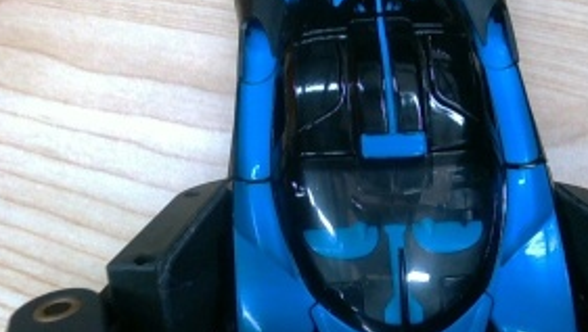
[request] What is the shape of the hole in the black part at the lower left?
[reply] Round.
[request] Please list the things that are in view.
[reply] A blue and black toy car, black gripper parts and a light wood-grain surface are in view.
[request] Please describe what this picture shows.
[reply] The picture shows a glossy toy car seen from above on a pale wood-grain surface, with dark gripper parts on either side of it.
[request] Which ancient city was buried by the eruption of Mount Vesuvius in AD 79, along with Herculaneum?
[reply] Pompeii.
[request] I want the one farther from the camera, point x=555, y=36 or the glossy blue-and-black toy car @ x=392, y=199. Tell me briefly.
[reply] That's point x=555, y=36.
